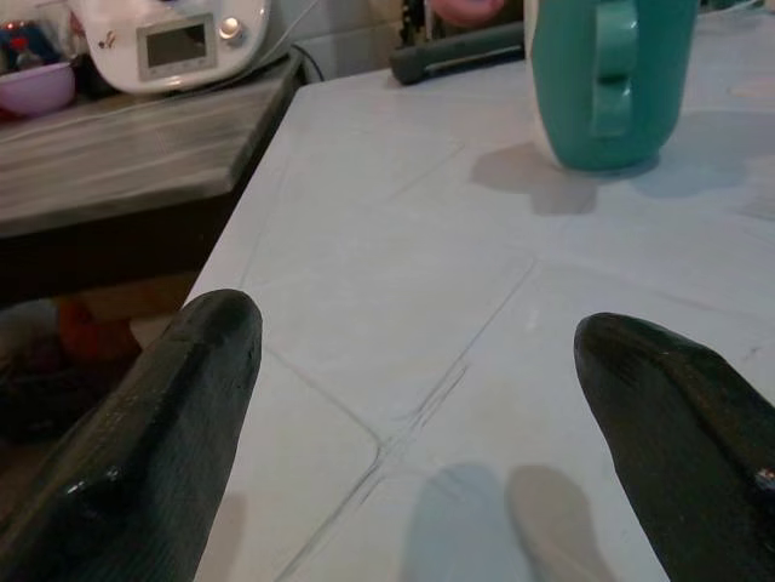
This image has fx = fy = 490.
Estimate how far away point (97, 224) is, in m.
0.39
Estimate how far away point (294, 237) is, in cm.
26.8
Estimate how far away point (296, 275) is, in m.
0.23
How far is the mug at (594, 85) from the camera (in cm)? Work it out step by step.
Real size ≈ 7.0 cm
Opposite edges: (534, 85), (683, 85)
Size in pixels = 683 - 534 = 149 px
Depth = focal length × real size / size in pixels = 490 × 7.0 / 149 = 23.0 cm
